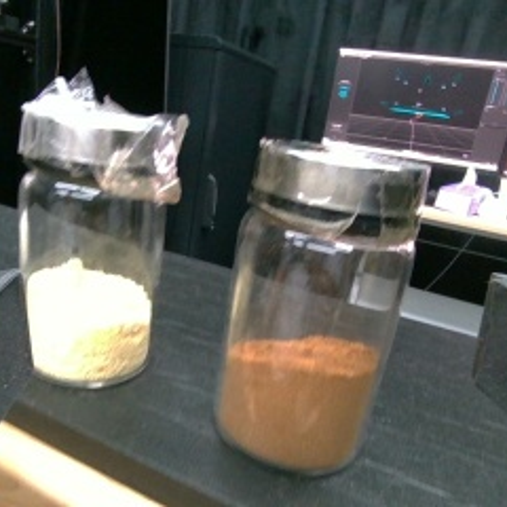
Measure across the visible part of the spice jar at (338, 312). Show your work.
Physical size ≈ 5.4 cm
Endpoints: (233, 288), (395, 326)
Apparent size = √((395 − 233)² + (326 − 288)²) = 166 px
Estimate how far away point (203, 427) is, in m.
0.175
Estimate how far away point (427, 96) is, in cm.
157.2
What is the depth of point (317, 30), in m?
1.915
